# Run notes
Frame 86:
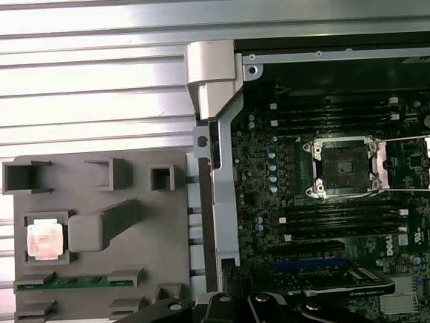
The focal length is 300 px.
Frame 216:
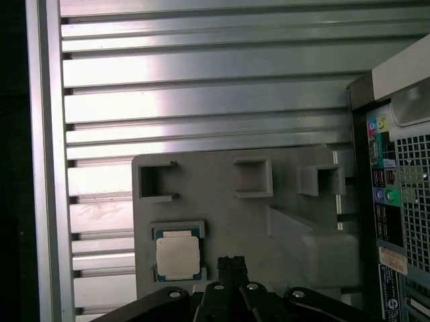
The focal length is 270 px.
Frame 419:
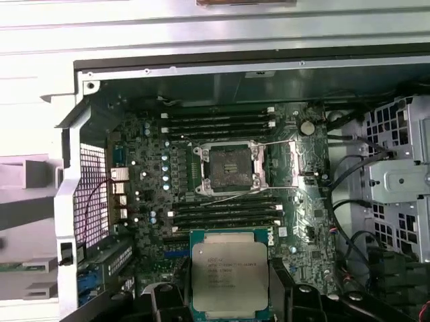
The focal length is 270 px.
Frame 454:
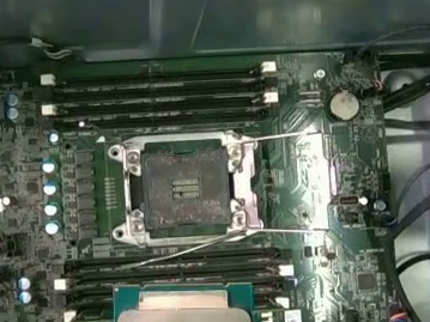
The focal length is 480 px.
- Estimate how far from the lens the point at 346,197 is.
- about 33.1 cm
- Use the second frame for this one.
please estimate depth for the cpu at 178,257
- about 26.7 cm
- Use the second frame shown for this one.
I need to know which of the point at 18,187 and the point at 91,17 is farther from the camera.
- the point at 18,187
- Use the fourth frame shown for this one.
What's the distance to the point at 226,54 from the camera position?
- about 33.5 cm
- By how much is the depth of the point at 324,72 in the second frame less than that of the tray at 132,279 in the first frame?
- 5.1 cm
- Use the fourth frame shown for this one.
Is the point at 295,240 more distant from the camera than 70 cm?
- no
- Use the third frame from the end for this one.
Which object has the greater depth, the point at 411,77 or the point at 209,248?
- the point at 209,248
